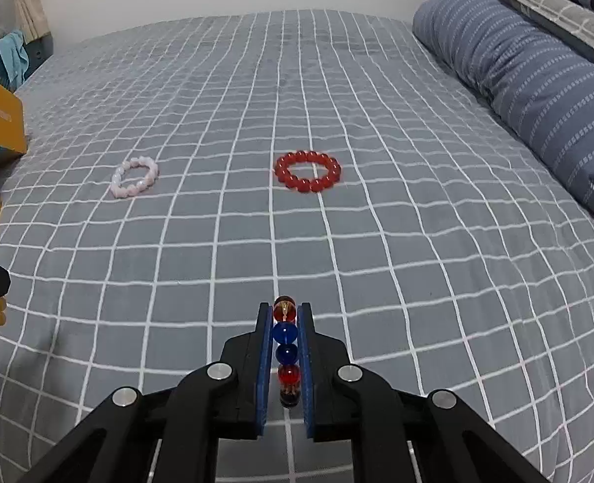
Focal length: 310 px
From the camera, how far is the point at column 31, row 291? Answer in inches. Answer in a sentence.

The z-distance from the camera to the point at column 31, row 291 is 8.3 in.

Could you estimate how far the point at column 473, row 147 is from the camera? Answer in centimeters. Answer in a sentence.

The depth of the point at column 473, row 147 is 39.5 cm.

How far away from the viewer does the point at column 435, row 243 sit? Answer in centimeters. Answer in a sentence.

Seen from the camera, the point at column 435, row 243 lies at a depth of 26.6 cm.

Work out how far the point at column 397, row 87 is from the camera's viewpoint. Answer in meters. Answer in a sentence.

From the lens, the point at column 397, row 87 is about 0.562 m away.

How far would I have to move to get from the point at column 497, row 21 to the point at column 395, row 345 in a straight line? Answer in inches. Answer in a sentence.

The direct distance between the point at column 497, row 21 and the point at column 395, row 345 works out to 28.5 in.

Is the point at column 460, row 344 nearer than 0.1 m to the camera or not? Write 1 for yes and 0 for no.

0

